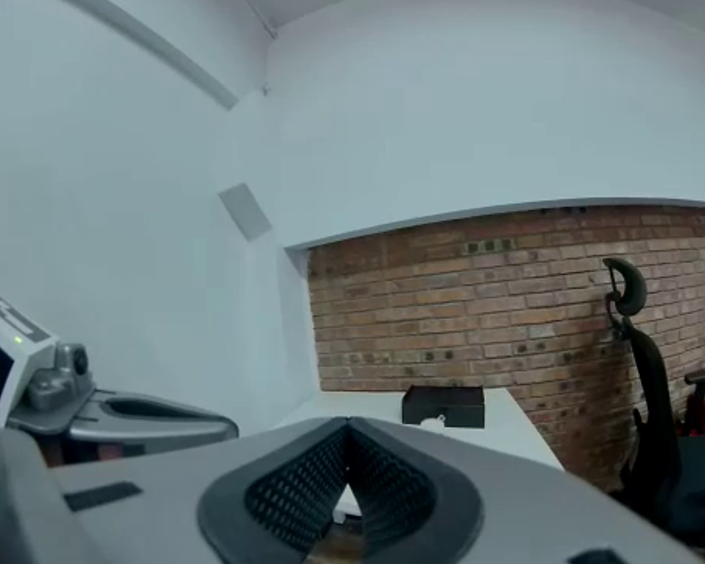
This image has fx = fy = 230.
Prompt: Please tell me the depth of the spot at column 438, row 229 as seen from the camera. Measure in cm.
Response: About 91.1 centimeters.

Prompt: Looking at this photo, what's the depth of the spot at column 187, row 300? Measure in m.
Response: That's 0.667 meters.

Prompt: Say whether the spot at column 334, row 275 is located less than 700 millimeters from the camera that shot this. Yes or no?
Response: no

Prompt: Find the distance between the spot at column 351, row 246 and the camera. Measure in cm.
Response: The camera is 103.0 centimeters from the spot at column 351, row 246.

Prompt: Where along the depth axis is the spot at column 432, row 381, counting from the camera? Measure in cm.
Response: The camera is 85.6 centimeters from the spot at column 432, row 381.

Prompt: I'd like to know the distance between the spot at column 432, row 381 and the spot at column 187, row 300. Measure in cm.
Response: ~94.5 centimeters

